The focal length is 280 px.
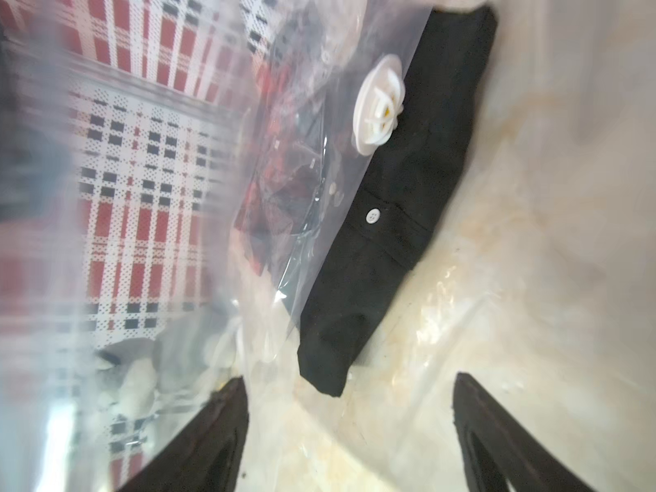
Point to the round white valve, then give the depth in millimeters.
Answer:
[378, 106], 160 millimeters

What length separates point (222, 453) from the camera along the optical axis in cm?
8.8

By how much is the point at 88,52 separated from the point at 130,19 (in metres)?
0.14

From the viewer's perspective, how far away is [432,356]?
178mm

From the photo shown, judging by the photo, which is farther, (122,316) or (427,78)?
(122,316)

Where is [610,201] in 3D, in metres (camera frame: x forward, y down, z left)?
(0.111, -0.018, -0.122)

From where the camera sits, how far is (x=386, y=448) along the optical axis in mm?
202

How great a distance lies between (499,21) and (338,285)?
0.19 m

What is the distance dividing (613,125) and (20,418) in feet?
2.75

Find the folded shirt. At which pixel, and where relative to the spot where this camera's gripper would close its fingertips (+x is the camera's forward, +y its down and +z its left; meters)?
(398,222), offset (0.085, -0.064, -0.040)

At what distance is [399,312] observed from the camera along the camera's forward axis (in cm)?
20.5

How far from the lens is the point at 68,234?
579 millimetres

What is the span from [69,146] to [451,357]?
0.78m

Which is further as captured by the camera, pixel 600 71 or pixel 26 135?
pixel 26 135

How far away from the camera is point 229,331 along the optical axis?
0.54 metres

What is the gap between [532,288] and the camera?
133 millimetres

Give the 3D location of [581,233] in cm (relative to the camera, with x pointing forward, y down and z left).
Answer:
(11.8, -0.5, -11.6)

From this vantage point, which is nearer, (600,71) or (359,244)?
(600,71)

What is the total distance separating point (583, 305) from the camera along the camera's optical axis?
115 mm
